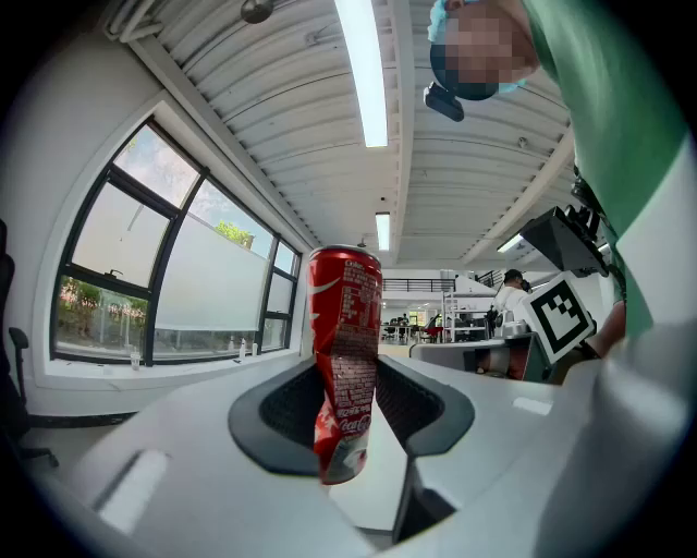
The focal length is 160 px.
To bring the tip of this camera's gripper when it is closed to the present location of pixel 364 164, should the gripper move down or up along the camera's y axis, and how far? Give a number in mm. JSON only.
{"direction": "up", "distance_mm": 1396}

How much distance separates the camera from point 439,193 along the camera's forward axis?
2005 mm

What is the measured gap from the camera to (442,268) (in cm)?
368.7

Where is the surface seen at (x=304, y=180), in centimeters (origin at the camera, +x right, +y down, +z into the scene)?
(-57.7, -132.2, 202.5)

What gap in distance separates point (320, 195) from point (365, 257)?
8.378 feet

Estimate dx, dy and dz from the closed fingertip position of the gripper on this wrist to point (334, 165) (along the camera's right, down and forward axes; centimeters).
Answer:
(-15.0, -140.8, 165.4)

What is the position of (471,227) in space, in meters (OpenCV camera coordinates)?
(2.311, -0.926, 2.567)

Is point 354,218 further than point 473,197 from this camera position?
Yes

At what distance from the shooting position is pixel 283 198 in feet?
7.80

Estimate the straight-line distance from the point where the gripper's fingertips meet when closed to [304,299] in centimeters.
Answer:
337.9

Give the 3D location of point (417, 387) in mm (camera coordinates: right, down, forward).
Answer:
(34, 54, 68)

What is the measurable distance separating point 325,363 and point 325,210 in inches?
113.06

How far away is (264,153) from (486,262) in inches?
197.00

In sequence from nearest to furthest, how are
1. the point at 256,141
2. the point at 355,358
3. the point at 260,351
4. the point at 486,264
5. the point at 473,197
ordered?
1. the point at 355,358
2. the point at 256,141
3. the point at 473,197
4. the point at 260,351
5. the point at 486,264

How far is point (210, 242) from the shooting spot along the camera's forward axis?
1608 mm

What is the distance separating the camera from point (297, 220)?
2.85 m

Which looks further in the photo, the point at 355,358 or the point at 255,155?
the point at 255,155

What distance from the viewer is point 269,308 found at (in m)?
2.68

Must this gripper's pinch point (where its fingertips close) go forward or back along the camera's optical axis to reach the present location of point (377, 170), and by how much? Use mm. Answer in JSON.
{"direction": "forward", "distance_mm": 1690}

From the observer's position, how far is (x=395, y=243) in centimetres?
317.8

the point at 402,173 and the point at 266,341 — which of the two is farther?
the point at 266,341

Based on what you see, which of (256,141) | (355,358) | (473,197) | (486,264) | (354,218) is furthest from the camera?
(486,264)

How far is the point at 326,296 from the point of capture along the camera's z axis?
0.326 ft

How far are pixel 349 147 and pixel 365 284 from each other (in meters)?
2.00

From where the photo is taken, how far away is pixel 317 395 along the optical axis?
9.3cm

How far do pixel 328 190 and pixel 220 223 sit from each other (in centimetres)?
152.1

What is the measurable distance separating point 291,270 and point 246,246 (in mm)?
1282
